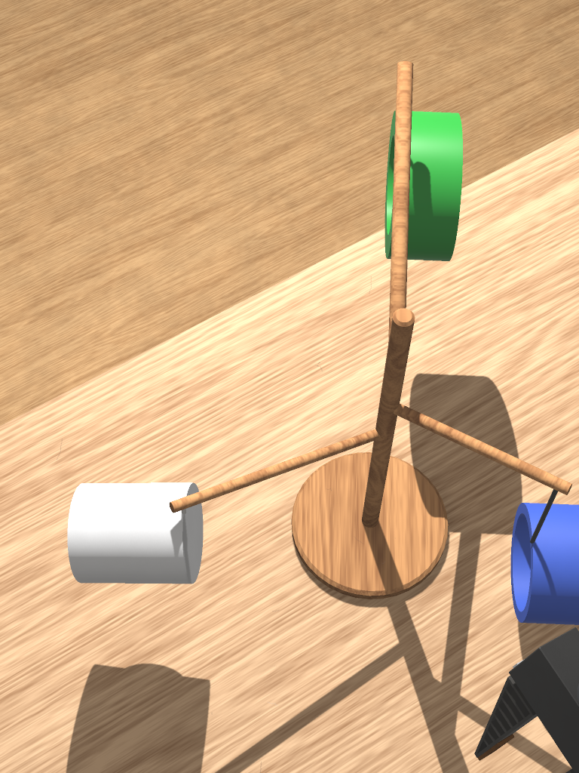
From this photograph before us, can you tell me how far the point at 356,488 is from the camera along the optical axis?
105.0 centimetres

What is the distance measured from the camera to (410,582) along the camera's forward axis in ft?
3.30

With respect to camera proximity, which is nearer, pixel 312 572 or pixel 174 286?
pixel 312 572

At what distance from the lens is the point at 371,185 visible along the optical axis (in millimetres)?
2190

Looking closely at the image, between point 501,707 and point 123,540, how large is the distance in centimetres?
27.8

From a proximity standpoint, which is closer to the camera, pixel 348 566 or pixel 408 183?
pixel 408 183

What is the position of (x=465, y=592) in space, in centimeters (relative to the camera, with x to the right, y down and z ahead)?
(14.8, 17.3, 101.7)

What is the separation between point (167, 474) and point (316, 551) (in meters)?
0.15

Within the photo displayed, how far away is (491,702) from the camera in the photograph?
970 mm

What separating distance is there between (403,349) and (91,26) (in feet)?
5.92

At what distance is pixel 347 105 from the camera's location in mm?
2290

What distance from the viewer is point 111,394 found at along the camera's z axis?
1.11 meters

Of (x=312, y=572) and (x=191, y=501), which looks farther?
(x=312, y=572)

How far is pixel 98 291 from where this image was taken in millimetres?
2064

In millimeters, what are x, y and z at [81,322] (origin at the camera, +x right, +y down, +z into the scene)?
(-349, -107, 2030)

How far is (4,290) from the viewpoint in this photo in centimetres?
206.2

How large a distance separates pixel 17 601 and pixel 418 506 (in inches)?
13.71
